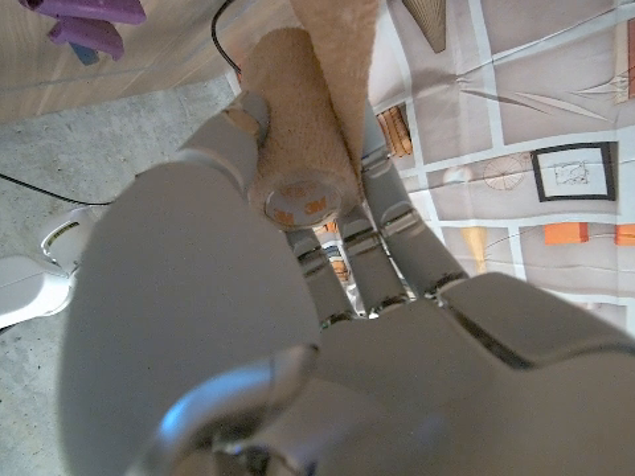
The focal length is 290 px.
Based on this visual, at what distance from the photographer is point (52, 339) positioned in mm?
649

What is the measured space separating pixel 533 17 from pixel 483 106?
0.439 feet

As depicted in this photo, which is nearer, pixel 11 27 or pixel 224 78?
pixel 11 27

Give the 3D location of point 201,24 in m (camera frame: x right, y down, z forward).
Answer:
(-0.202, -0.340, 0.503)

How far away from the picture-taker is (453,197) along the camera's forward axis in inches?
27.42

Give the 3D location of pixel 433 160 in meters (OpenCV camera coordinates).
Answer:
(0.255, -0.158, 0.686)

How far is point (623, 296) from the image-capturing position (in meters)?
0.60

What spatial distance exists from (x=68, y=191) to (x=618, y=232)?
3.762ft

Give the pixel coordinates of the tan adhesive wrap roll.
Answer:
(300, 132)

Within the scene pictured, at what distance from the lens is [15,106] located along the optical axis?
522mm

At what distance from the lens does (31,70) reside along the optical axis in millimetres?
418

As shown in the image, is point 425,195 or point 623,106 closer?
point 623,106

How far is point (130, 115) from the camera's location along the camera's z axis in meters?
0.78

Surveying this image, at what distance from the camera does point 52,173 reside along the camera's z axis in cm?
65.0

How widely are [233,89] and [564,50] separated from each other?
0.86 meters

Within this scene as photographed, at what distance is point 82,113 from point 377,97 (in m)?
0.73

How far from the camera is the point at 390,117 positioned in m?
0.71

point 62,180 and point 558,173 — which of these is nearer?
point 558,173
